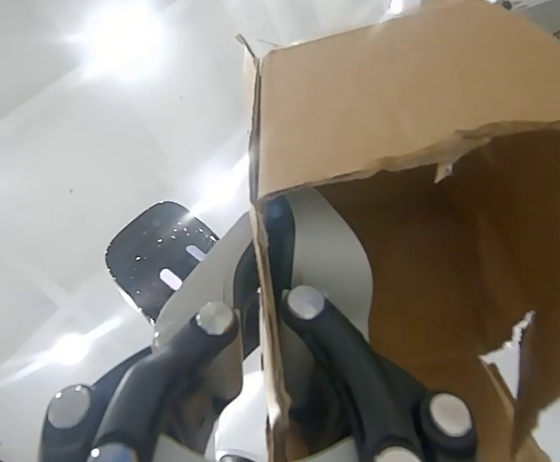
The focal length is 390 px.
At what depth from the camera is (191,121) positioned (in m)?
4.010

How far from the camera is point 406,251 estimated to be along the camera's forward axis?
0.183 m

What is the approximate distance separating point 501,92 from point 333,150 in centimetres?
4.6

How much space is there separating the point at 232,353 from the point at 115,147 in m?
4.022

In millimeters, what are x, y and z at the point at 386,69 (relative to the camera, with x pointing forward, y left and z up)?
(115, -32, 48)

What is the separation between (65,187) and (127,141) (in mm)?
745

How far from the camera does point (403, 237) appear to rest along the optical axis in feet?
0.604

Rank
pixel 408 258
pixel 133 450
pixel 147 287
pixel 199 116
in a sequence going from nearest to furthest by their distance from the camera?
1. pixel 133 450
2. pixel 408 258
3. pixel 147 287
4. pixel 199 116

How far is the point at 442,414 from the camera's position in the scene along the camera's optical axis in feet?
0.235

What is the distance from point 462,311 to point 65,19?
4179 millimetres

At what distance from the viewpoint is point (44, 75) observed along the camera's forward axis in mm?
3287

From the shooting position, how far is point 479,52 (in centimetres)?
11.3

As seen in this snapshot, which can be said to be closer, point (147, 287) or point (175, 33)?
point (147, 287)

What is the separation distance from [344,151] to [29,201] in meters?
4.051

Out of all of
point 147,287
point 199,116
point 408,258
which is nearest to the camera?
point 408,258

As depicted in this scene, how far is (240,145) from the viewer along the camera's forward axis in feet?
14.021

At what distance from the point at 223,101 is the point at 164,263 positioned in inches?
152.76

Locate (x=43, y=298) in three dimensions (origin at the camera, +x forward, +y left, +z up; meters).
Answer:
(3.721, 2.313, -0.671)

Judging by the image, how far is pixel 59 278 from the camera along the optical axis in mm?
3645

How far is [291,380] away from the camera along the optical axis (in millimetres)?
89

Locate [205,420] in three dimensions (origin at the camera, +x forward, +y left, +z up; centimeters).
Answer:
(8.7, 1.6, -4.1)

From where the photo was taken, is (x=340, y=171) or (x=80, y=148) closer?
(x=340, y=171)

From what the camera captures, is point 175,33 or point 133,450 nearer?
point 133,450
